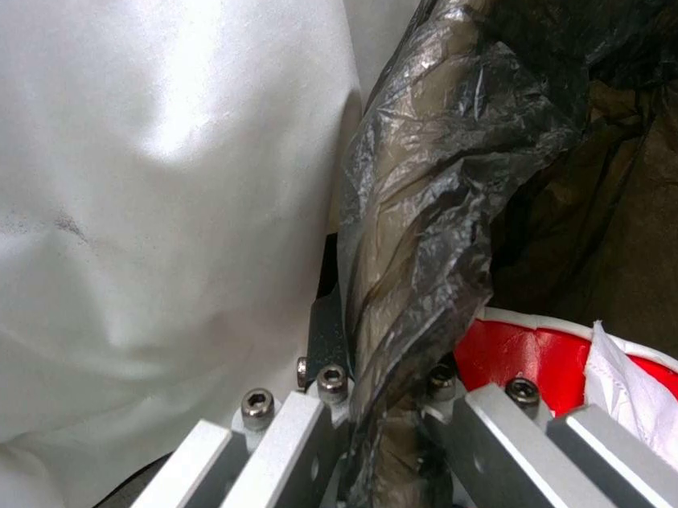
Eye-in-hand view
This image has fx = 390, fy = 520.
### Who's farther from the camera here, the crinkled liner seen at column 424, row 205 or the surface at column 263, row 298?
surface at column 263, row 298

### At what distance from the camera does the surface at column 58, row 100 appear? (Unit: mm)
95

### How much distance lies between the crinkled liner seen at column 424, row 205 and the surface at column 300, row 115, point to point? (Unit: mm)
41

